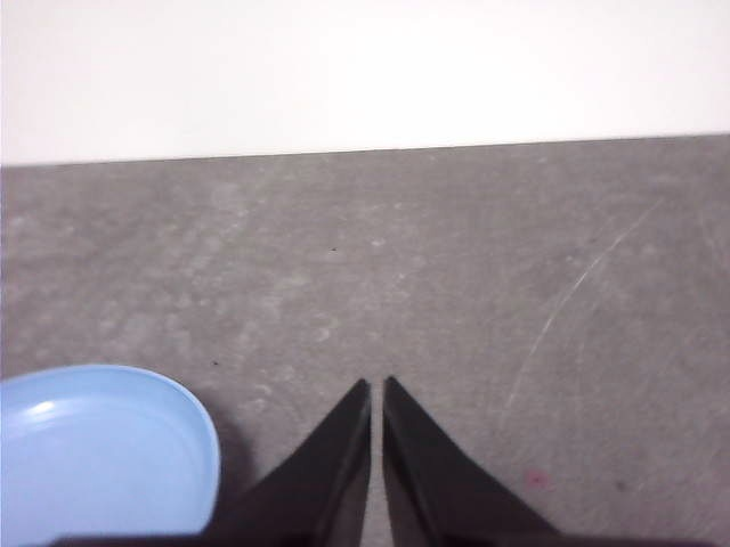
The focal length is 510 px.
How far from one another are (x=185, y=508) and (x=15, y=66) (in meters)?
0.682

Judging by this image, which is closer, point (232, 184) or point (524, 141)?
point (232, 184)

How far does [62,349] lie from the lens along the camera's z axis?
0.365 meters

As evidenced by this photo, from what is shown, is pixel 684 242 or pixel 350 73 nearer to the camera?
pixel 684 242

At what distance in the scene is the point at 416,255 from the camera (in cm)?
44.4

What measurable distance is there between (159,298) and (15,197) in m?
0.367

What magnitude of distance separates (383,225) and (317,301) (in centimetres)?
13.7

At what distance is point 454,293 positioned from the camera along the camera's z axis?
39.0 centimetres

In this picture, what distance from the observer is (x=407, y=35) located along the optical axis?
614mm

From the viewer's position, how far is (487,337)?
13.50 inches

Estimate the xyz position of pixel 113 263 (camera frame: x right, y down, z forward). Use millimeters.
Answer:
(-236, -7, 469)

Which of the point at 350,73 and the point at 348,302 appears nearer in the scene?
the point at 348,302

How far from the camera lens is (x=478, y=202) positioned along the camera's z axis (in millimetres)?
529

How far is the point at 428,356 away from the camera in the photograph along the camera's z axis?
0.331m

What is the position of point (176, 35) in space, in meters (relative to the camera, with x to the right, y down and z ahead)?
(-0.243, -0.290, 0.634)

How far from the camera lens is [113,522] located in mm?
245

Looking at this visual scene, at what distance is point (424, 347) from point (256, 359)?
11.2cm

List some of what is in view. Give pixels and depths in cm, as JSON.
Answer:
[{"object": "blue plate", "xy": [104, 450], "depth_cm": 28.1}]
